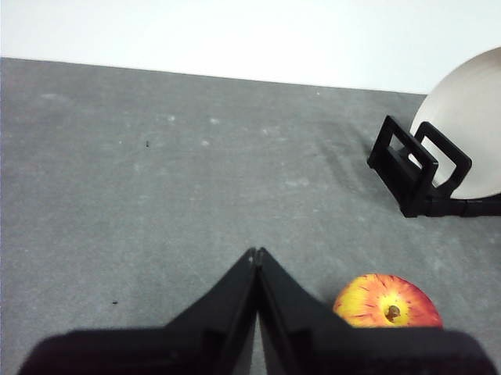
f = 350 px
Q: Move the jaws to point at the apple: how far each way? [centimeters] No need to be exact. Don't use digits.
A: Right by nine centimetres and down by nine centimetres
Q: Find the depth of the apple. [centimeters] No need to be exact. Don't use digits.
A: Twenty-five centimetres
